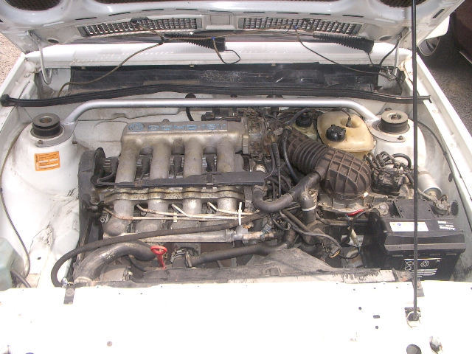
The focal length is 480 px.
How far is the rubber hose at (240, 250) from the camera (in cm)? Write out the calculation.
Edge pixels: (187, 265), (296, 236)
True size ~ 30.4 cm
Apparent size = sqrt((296 - 187)**2 + (265 - 236)**2) = 113 px
Distance from the camera = focal length * true size / apparent size = 480 * 30.4 / 113 = 129.1 cm
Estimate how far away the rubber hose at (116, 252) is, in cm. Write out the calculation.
Edge pixels: (73, 273), (150, 246)
True size ~ 20.2 cm
Apparent size = sqrt((150 - 73)**2 + (273 - 246)**2) = 82 px
Distance from the camera = focal length * true size / apparent size = 480 * 20.2 / 82 = 118.2 cm
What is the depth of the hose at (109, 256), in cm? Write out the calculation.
Edge pixels: (73, 273), (150, 246)
True size ~ 20.2 cm
Apparent size = sqrt((150 - 73)**2 + (273 - 246)**2) = 82 px
Distance from the camera = focal length * true size / apparent size = 480 * 20.2 / 82 = 118.2 cm
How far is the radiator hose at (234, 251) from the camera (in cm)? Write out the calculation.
Edge pixels: (187, 266), (296, 236)
True size ~ 30.3 cm
Apparent size = sqrt((296 - 187)**2 + (266 - 236)**2) = 113 px
Distance from the camera = focal length * true size / apparent size = 480 * 30.3 / 113 = 128.7 cm
